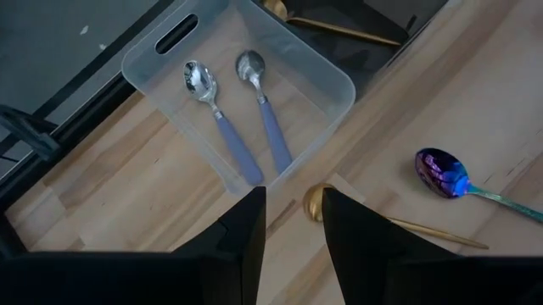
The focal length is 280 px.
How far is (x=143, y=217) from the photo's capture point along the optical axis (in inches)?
12.03

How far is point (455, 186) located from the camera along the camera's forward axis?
0.256 m

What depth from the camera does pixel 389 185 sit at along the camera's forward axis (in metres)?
0.283

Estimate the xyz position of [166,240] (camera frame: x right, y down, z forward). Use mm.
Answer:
(-116, 92, 296)

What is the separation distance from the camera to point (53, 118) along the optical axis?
1.350 meters

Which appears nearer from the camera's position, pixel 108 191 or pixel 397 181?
pixel 397 181

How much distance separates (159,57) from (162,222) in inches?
7.18

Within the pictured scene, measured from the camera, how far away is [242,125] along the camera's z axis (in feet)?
1.046

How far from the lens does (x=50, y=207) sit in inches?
12.66

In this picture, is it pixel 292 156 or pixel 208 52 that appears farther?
pixel 208 52

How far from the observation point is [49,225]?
31.6 centimetres

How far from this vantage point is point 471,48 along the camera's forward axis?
0.309 meters

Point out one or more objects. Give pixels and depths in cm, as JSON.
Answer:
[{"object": "dark bin", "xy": [340, 30], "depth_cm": 33.1}, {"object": "table", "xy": [284, 246], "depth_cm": 28.1}]

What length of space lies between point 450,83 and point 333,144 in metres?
0.148

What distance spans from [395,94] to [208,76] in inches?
8.47

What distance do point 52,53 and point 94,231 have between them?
1.647 metres

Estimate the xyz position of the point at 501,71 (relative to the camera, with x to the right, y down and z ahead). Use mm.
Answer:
(250, -92, 298)
